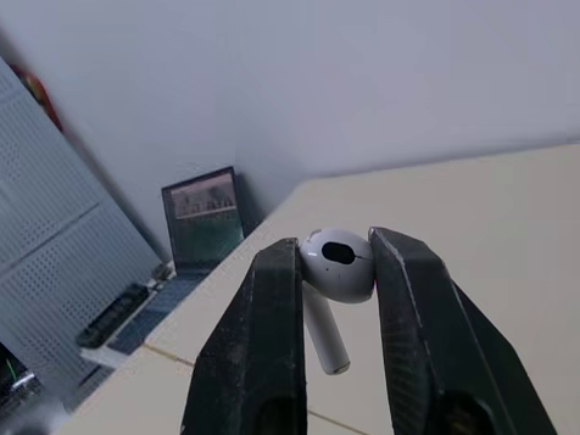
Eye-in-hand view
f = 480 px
the spot at (295, 284) distance from viewpoint - 78 millimeters
the spot at (7, 273) or the earbud at (336, 262) farther away - the spot at (7, 273)
the earbud at (336, 262) → the spot at (385, 258) length - 11 millimeters
more distant: the spot at (385, 258) or the spot at (128, 369) - the spot at (128, 369)
the spot at (247, 202) distance from lens - 1062 millimeters
line length the spot at (247, 202) to the spot at (7, 273) - 680 millimeters
